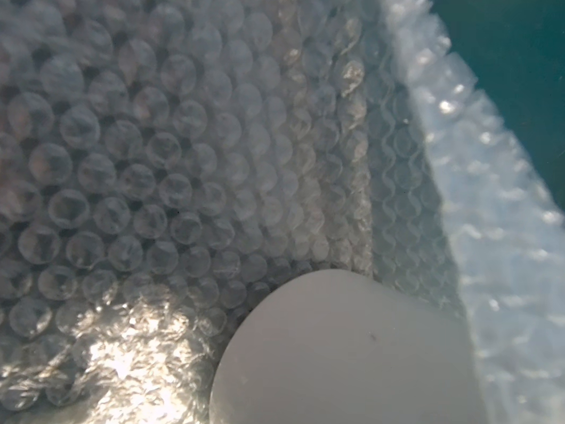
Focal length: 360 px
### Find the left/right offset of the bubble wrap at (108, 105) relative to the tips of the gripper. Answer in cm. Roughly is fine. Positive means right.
-4

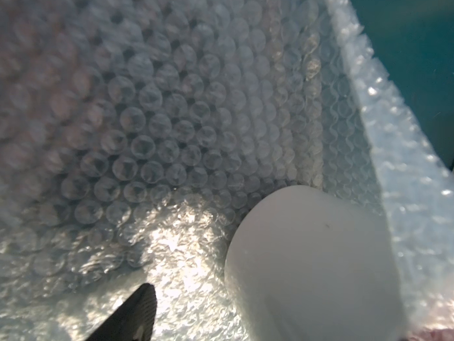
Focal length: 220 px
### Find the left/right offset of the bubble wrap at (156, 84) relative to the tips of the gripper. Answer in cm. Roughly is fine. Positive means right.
-3

